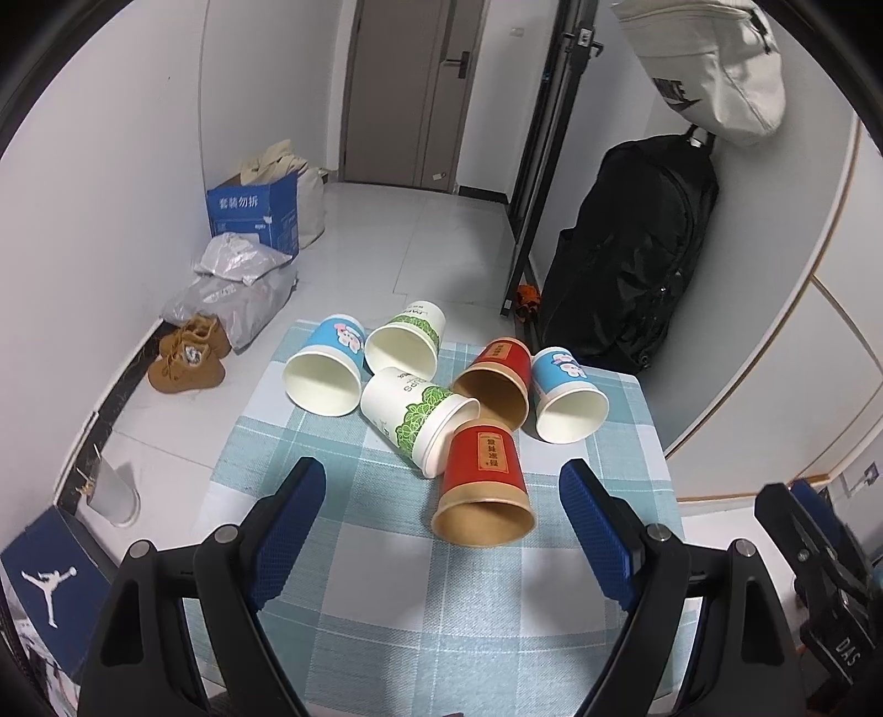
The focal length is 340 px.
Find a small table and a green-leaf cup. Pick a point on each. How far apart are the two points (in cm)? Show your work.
Small table: at (342, 624), depth ≈ 17.5 cm
Green-leaf cup: at (417, 422), depth ≈ 23.9 cm
Offset across the image ≈ 14.0 cm
Depth offset = 23.9 − 17.5 = 6.4 cm
Total distance = √(offset across the image² + depth offset²) = √(14.0² + 6.4²) = 15.4 cm
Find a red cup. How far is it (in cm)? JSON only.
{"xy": [483, 486], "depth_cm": 20.0}
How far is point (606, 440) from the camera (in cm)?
31.9
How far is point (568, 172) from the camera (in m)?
0.933
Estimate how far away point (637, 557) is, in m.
0.061
